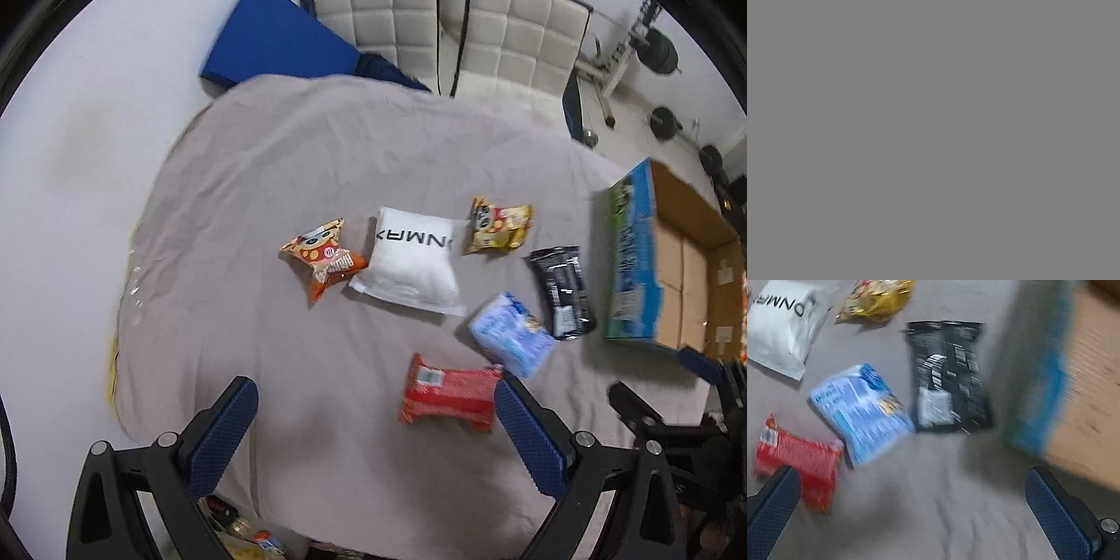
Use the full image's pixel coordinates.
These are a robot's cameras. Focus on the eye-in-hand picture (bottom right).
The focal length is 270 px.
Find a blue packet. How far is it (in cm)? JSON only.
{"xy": [862, 415], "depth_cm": 28.1}
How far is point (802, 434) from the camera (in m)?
0.29
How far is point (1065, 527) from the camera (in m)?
0.07
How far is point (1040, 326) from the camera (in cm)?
30.3
